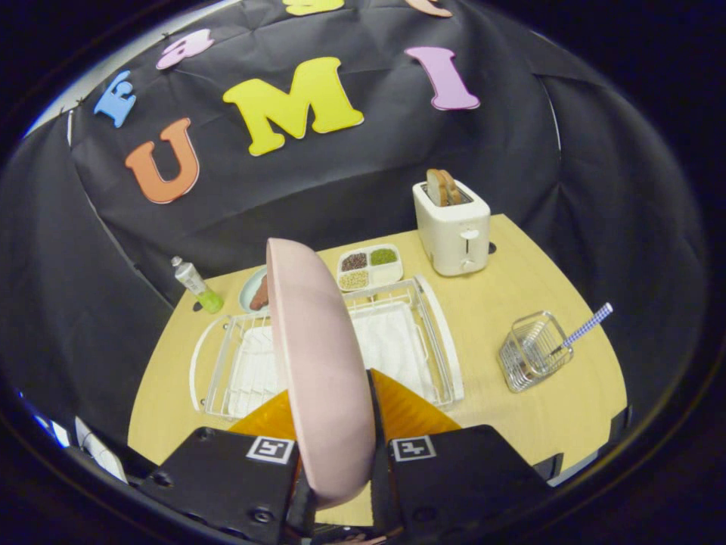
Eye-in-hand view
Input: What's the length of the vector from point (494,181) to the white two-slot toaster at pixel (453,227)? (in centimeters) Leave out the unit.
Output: 47.3
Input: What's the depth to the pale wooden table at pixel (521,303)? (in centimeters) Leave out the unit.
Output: 41.2
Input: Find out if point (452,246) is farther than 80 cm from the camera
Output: No.
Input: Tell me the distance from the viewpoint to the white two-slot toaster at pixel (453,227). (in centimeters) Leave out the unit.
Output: 42.7
